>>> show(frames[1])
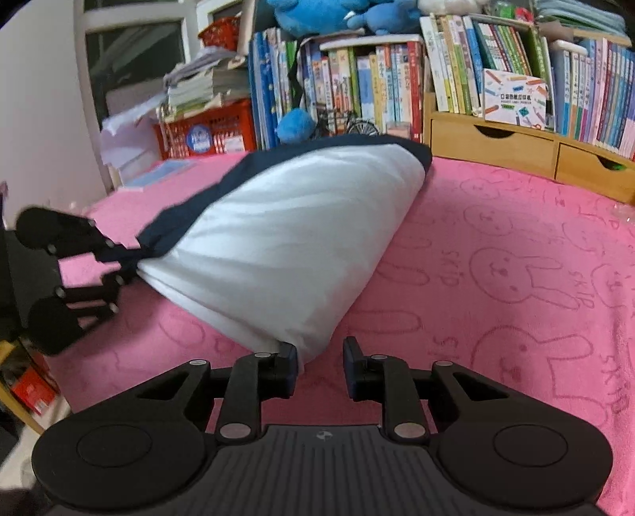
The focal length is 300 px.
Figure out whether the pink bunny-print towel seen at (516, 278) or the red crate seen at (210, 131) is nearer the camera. It looks like the pink bunny-print towel is nearer.
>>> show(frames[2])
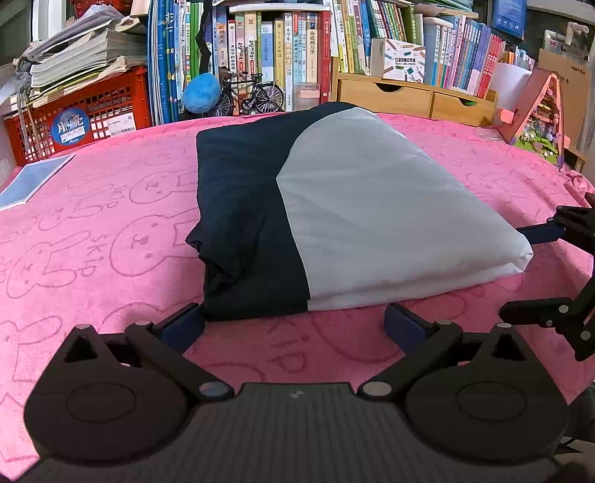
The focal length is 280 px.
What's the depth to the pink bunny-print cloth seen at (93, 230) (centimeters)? Estimated at 20.8 cm.
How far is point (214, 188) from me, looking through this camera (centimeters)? The camera is 18.6 cm from point (214, 188).
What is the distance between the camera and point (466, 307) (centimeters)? Depth: 15.2 cm.
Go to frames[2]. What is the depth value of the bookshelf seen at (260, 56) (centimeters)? Estimated at 45.4 cm.
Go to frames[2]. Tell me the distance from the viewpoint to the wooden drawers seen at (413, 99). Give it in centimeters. That's 52.0 cm.
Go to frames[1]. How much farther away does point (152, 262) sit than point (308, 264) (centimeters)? Roughly 3.6 cm.
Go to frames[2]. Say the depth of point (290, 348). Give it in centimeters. Roughly 13.4 cm.
